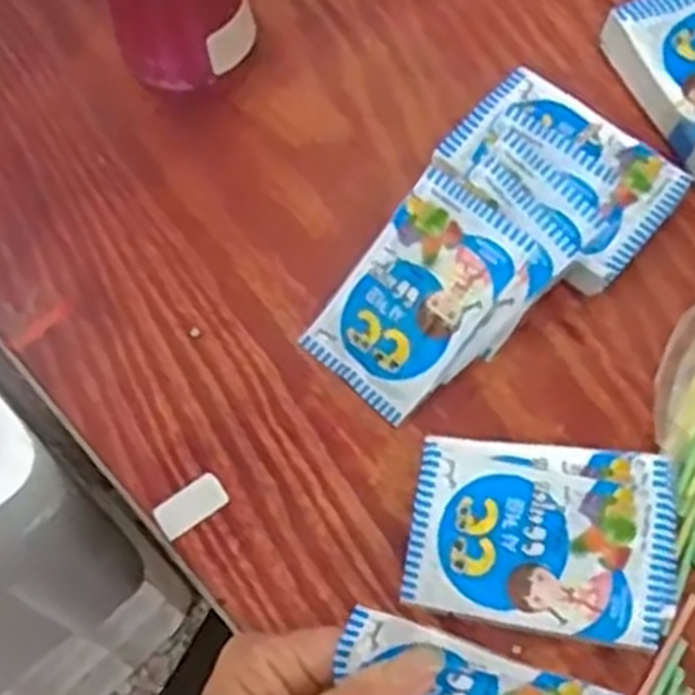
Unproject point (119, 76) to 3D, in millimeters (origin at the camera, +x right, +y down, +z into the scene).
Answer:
(-120, -142, 557)

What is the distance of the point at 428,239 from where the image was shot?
0.472 m

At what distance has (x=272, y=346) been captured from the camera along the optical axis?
49.1 cm

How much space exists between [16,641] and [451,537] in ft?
0.967

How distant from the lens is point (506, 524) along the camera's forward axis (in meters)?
0.422

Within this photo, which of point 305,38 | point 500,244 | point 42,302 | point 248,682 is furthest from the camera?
point 305,38

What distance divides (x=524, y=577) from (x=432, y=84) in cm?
27.0

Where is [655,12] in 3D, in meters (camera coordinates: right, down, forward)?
(0.156, -0.169, 0.529)

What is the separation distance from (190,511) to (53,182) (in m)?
0.195

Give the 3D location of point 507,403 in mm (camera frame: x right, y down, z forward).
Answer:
(75, 26, 475)

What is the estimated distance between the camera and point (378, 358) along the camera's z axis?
1.554 ft

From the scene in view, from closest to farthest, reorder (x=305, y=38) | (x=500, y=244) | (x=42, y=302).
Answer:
1. (x=500, y=244)
2. (x=42, y=302)
3. (x=305, y=38)

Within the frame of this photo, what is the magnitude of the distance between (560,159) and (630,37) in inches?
3.54

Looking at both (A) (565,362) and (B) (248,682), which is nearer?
(B) (248,682)

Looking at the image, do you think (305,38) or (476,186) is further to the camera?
(305,38)

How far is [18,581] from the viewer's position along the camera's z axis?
0.513m

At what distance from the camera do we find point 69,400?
0.482m

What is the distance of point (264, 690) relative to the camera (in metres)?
0.355

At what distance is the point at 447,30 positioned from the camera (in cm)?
56.6

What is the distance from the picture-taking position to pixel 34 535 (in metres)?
0.489

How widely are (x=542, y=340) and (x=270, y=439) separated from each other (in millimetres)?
136

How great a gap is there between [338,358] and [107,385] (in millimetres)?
110

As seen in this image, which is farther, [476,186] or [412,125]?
[412,125]
